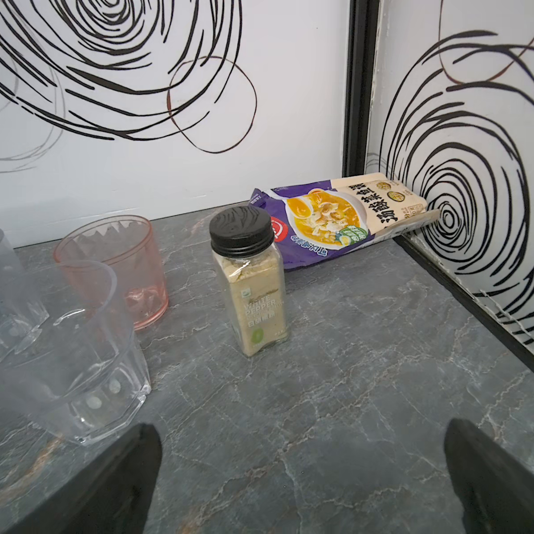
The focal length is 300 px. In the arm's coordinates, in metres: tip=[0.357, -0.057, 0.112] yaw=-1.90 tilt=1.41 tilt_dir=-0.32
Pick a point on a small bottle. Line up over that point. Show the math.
Small bottle: at (246, 254)
Spot straight below the gripper: below the picture
Error right in the picture ~ -0.033 m
Error up in the picture ~ 0.111 m
Picture right, in the arm's axes = (cos(yaw), sin(yaw)) = (cos(-1.90), sin(-1.90)) = (-0.323, -0.946)
Picture up, in the arm's axes = (-sin(yaw), cos(yaw)) = (0.946, -0.323)
Move = error right * picture right + error up * picture up = -0.033 * (-0.323, -0.946) + 0.111 * (0.946, -0.323) = (0.116, -0.005) m
Goal = tip + move = (0.357, -0.057) + (0.116, -0.005) = (0.473, -0.062) m
Distance to move = sqrt(0.116**2 + (-0.005)**2) = 0.116 m
Lined up to begin with (within 0.02 m)? 0.116 >= 0.02, so no
